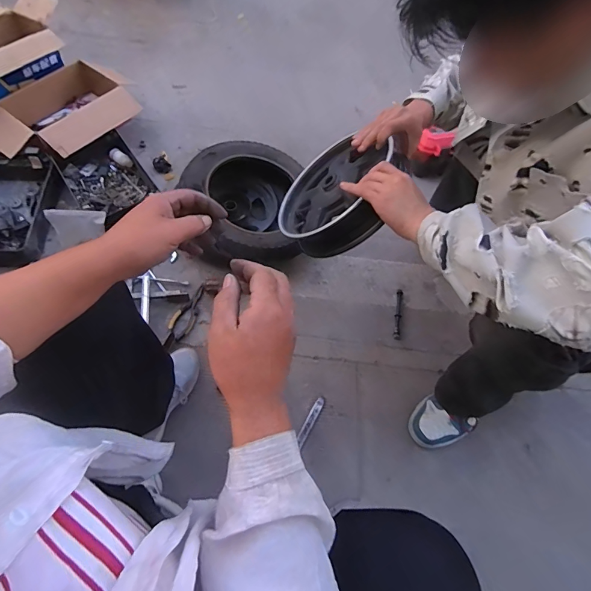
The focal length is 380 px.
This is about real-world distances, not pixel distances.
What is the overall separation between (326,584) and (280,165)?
1022 millimetres

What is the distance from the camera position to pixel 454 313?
41.48 inches

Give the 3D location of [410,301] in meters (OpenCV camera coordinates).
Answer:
(0.309, 0.015, 1.047)

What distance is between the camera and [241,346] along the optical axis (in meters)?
0.311

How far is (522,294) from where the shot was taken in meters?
0.449

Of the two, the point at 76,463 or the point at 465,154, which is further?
the point at 465,154

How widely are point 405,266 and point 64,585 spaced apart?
3.392 ft

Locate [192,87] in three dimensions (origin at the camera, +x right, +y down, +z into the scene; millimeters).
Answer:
(-399, -806, 1439)

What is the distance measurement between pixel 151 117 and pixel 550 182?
1280 millimetres

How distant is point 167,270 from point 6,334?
733mm

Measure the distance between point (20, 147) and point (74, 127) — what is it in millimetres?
164

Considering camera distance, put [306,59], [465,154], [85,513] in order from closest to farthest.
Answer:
1. [85,513]
2. [465,154]
3. [306,59]

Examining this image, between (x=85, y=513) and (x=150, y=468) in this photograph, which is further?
(x=150, y=468)

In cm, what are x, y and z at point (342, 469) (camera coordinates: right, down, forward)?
(9.8, 37.3, 82.6)

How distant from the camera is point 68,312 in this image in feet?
1.202

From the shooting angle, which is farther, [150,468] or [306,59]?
[306,59]

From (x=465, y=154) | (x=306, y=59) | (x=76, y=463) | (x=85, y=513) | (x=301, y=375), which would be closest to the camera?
(x=85, y=513)

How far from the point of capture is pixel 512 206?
24.56 inches

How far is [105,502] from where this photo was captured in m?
0.278

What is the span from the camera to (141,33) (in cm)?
157.4

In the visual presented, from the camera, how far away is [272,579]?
10.80 inches

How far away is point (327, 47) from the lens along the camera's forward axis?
1656 millimetres

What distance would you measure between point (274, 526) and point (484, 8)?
1.885ft
